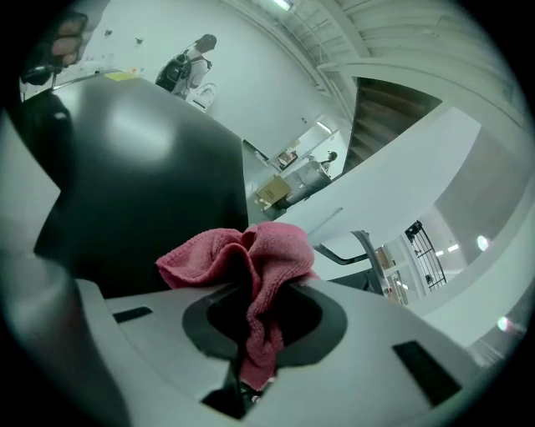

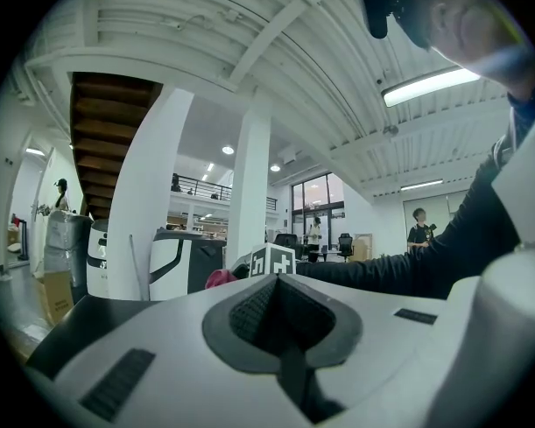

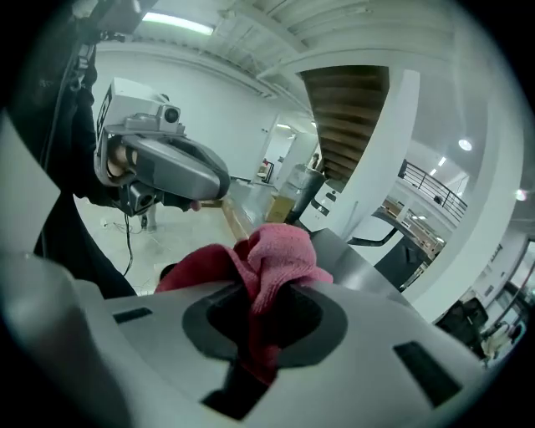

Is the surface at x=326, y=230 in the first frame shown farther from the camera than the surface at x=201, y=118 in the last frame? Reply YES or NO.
NO

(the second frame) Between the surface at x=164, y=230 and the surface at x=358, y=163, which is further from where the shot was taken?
surface at x=358, y=163

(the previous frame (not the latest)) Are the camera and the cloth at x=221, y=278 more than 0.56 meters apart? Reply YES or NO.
NO

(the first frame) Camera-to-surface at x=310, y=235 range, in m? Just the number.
1.21

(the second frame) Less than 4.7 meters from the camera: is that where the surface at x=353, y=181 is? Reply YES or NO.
YES

